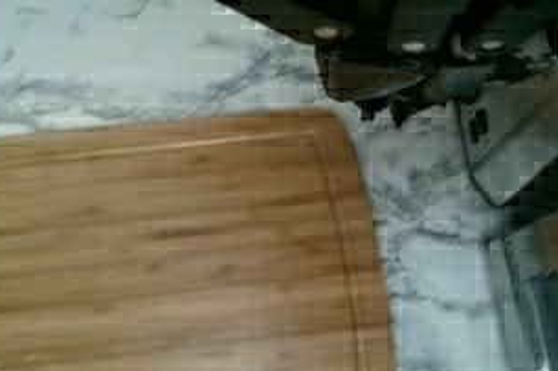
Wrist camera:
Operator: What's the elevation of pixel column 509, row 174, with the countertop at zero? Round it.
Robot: 3 inches
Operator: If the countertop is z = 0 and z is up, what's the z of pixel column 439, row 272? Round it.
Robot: 0 inches
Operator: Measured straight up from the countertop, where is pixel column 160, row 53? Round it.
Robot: 0 inches
